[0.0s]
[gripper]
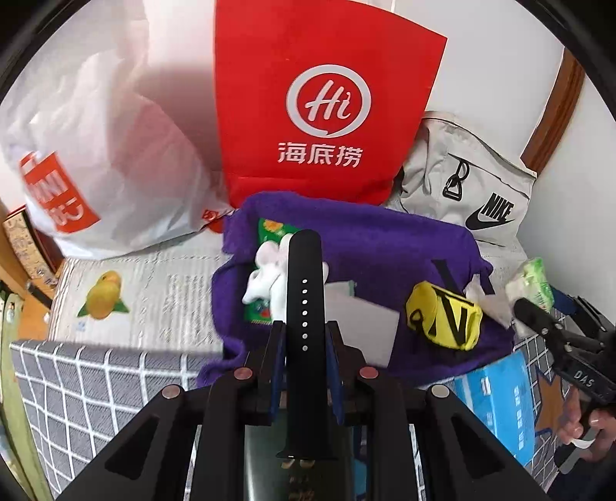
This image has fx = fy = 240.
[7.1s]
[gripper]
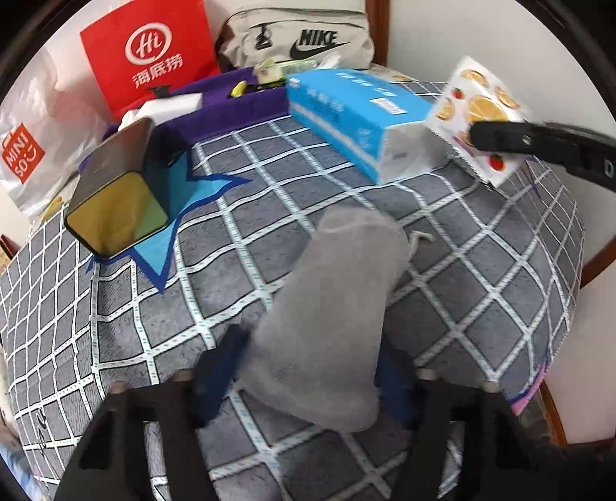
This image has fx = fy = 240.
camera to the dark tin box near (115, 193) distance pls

Looks like 0.118 m.

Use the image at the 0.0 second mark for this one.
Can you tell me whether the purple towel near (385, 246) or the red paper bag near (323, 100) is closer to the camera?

The red paper bag is nearer.

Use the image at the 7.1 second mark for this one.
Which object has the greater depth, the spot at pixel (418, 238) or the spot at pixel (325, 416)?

My answer is the spot at pixel (418, 238).

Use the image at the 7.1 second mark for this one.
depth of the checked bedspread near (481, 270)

About 0.131 m.

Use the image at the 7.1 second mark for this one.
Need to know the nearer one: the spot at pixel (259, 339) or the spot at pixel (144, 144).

The spot at pixel (259, 339) sits closer.

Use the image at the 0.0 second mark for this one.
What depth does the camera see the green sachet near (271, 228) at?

It's roughly 0.276 m from the lens.

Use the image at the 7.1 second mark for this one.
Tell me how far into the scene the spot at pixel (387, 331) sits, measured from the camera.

Maybe 0.119 m.

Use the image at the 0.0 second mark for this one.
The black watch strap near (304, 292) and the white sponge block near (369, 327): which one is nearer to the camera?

The black watch strap is nearer.

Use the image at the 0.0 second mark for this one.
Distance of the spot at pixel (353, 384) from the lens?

0.078 m or so.

